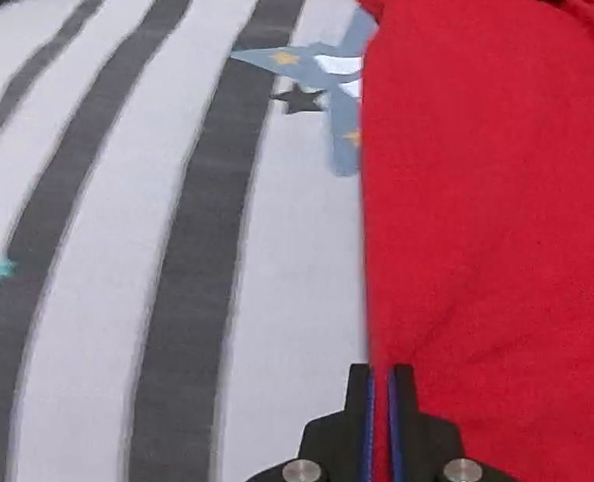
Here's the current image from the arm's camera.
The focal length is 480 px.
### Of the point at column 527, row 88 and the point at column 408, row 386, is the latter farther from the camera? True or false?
False.

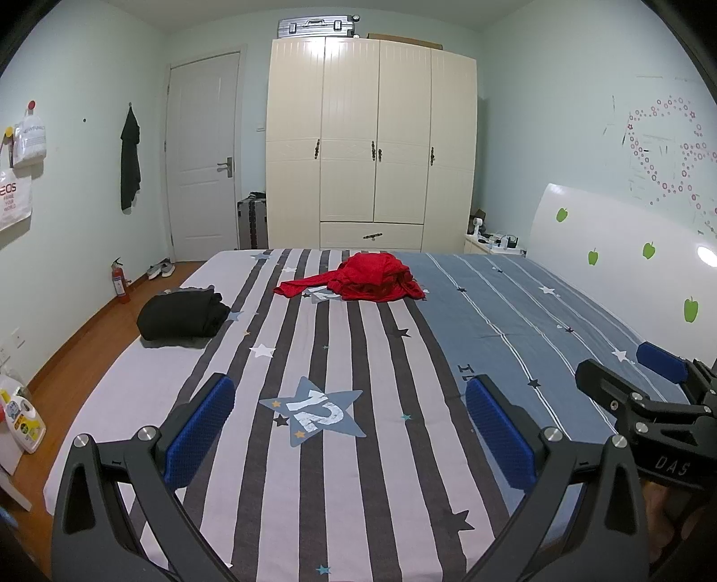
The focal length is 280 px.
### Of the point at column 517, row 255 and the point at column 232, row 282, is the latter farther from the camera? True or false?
False.

